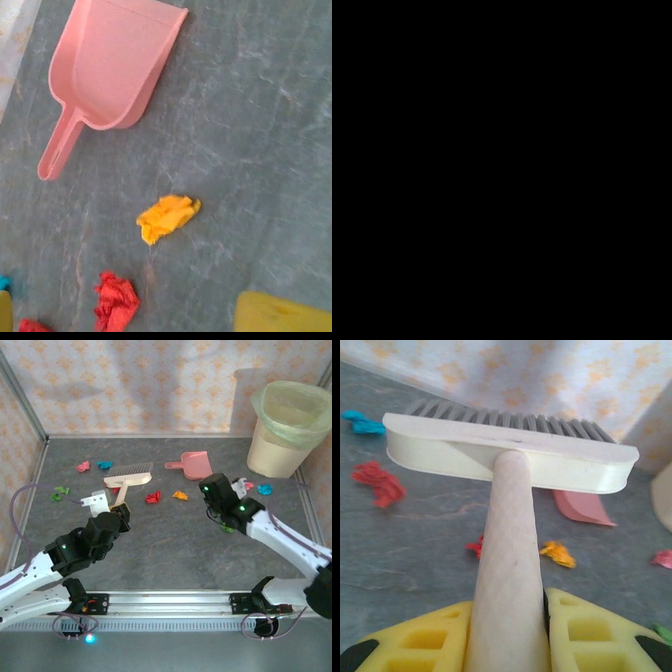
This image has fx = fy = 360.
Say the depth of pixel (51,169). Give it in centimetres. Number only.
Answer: 37.6
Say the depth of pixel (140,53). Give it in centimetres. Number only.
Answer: 33.4
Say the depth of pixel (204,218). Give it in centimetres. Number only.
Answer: 29.4
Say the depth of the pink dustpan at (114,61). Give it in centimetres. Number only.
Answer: 35.6
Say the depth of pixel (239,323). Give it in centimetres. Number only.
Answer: 8.8
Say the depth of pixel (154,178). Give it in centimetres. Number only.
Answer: 32.7
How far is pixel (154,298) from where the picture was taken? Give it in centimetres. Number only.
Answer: 32.8
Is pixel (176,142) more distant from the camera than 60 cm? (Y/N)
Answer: N
